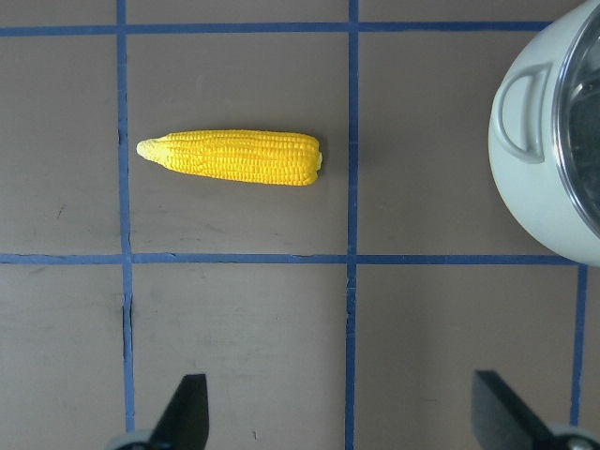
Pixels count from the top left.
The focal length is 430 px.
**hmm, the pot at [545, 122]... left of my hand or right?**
With respect to the fingers, the pot at [545, 122] is located on the right.

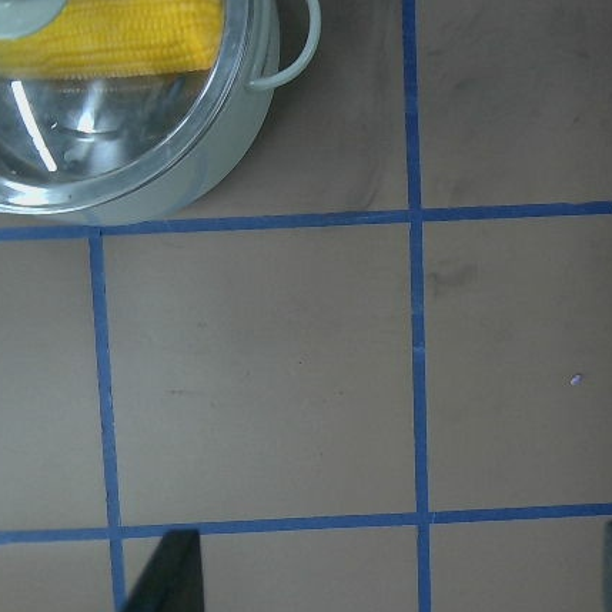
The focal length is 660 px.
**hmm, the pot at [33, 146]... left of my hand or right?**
With respect to the fingers, the pot at [33, 146] is located on the left.

